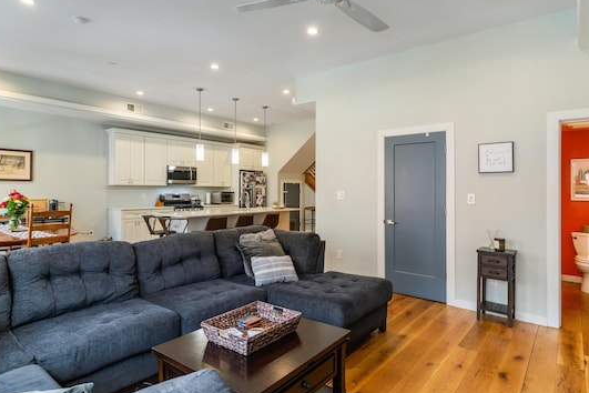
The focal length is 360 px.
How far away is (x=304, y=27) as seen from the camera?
3719 mm

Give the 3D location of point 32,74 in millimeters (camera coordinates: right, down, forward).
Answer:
(-3811, -1769, 5098)

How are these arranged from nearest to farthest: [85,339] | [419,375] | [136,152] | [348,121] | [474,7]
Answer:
[85,339] < [419,375] < [474,7] < [348,121] < [136,152]

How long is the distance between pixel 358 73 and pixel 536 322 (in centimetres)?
350

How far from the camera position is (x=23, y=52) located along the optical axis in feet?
14.1

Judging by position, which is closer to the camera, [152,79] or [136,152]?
[152,79]

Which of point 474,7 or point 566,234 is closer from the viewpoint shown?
point 474,7

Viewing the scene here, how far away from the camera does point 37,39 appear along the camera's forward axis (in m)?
3.91

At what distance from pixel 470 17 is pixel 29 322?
4.45 m

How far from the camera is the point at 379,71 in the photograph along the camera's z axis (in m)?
4.61

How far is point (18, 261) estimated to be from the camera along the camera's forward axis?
2292 mm

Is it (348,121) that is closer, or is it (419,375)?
(419,375)

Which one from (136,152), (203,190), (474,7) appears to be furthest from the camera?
(203,190)

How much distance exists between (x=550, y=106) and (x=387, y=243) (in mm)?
2270

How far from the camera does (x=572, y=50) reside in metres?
3.38

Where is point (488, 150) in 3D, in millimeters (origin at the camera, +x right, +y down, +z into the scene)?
(2083, -497, 3851)

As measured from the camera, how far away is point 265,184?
8979mm

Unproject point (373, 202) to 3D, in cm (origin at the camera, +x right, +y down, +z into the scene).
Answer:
(104, 8, 472)

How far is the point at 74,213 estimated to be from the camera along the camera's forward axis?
20.5 feet

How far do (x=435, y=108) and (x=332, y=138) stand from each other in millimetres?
1443

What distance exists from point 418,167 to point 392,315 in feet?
5.83

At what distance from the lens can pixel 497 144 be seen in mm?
3796

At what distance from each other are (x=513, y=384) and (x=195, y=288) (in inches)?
95.4
